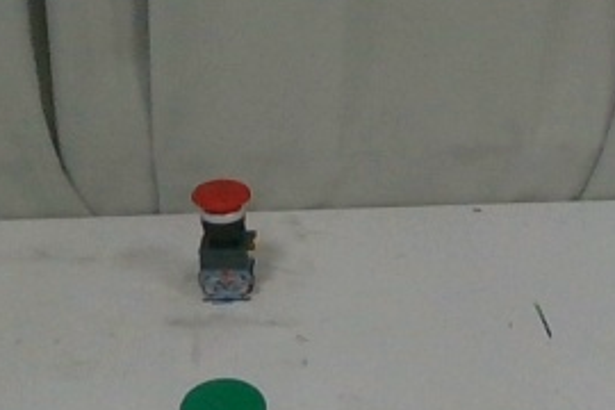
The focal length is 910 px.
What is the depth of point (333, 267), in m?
0.641
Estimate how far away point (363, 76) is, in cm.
63.8
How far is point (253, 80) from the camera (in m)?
0.638
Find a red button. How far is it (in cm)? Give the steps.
Location: (219, 199)
Endpoints: (192, 197), (249, 197)
Apparent size = 249 - 192 = 57 px
True size ≈ 3.7 cm
Depth = focal length * true size / apparent size = 910 * 3.7 / 57 = 59.1 cm
